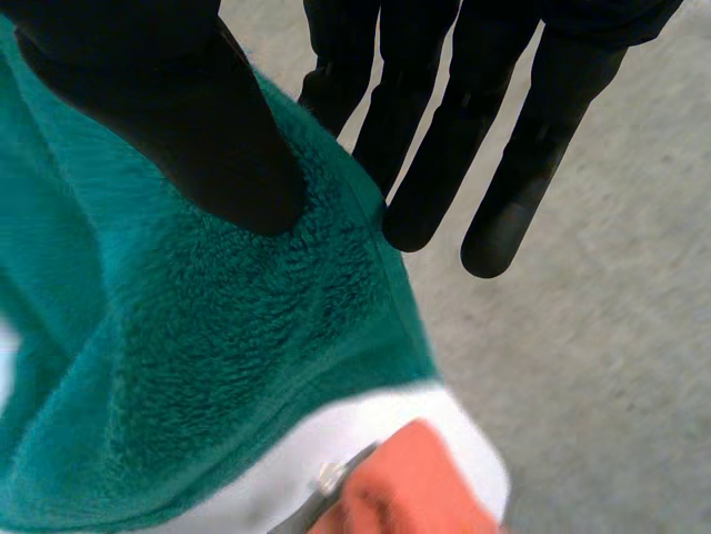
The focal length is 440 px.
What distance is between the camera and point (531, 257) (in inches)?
25.20

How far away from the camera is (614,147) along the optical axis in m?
0.57

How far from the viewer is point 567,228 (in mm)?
613

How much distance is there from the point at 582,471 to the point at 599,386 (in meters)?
0.14

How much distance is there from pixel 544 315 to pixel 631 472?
0.823ft

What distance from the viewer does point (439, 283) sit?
71.1 cm

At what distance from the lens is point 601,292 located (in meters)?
0.60

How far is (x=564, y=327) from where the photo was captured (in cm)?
63.3

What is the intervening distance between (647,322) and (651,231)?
12.1 centimetres

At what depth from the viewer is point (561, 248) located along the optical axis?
62.0cm

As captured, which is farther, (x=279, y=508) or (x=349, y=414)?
(x=349, y=414)

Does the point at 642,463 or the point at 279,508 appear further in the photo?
the point at 642,463

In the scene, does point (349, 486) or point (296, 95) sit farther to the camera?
point (296, 95)

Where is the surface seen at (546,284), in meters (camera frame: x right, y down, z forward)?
(0.283, 0.030, 0.637)

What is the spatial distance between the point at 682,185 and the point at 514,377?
1.136ft

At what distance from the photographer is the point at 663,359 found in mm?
581

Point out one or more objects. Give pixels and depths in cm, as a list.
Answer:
- orange cloth (411, 490): 31.8 cm

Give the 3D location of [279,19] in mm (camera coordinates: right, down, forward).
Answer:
(-129, -434, 775)
